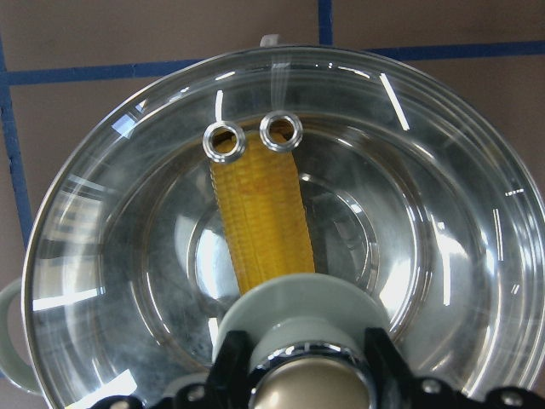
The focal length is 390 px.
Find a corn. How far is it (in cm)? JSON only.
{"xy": [260, 221], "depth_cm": 21.9}
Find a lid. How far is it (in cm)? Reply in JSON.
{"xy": [409, 170], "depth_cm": 22.5}
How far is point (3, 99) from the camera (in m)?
0.289
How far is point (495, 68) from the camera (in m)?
0.298
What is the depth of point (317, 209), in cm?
28.1
